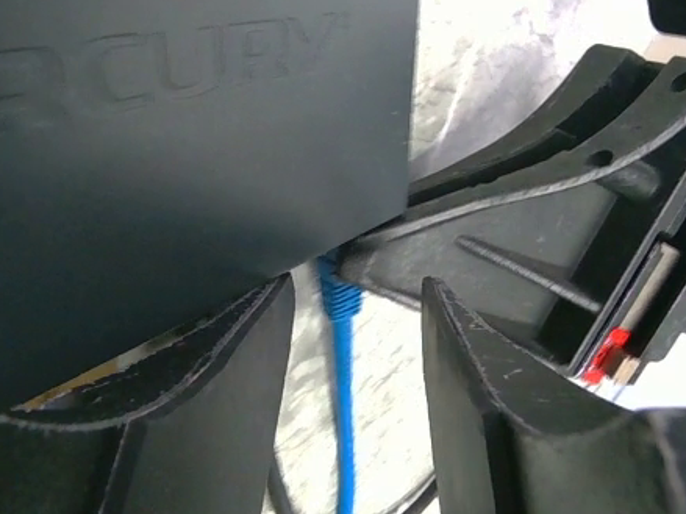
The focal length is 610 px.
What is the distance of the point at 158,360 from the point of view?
0.093 m

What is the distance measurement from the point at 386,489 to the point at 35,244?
0.227 metres

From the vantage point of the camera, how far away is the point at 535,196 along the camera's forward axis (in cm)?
16.8

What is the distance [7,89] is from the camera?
0.083 meters

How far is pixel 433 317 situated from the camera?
116 millimetres

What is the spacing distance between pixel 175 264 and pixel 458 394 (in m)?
0.060

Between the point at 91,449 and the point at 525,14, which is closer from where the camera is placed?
the point at 91,449

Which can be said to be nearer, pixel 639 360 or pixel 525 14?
pixel 639 360

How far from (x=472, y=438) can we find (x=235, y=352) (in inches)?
1.67

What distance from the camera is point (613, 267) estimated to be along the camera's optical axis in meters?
0.176

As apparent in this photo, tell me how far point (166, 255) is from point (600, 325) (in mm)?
127

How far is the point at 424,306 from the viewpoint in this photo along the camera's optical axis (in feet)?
0.422

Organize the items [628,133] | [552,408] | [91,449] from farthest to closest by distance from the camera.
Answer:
[628,133] → [552,408] → [91,449]

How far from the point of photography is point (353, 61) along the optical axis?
0.429ft

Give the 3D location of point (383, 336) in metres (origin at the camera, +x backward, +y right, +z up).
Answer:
(-0.235, 0.016, -0.030)

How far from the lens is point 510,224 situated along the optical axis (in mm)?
174

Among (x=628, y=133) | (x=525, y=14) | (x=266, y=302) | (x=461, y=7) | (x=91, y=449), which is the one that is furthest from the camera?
(x=525, y=14)

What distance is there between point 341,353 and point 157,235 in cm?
10.6

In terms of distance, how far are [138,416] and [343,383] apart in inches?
5.99

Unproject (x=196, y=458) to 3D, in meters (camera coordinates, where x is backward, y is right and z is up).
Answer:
(-0.077, -0.018, -0.024)

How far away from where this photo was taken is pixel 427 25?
0.619 ft

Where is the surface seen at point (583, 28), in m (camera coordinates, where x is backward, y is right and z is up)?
(-0.279, 0.115, 0.109)

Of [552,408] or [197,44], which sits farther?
[197,44]
